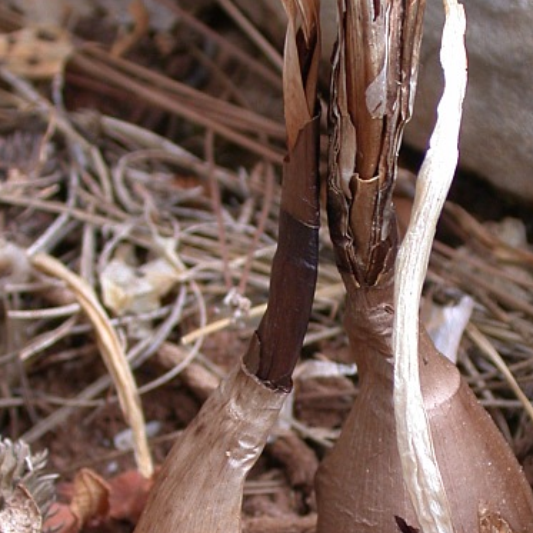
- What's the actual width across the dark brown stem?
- 0.005 m, roughly.
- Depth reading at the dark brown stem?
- The dark brown stem sits about 0.214 m away.
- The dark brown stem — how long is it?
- Estimated 0.031 m.
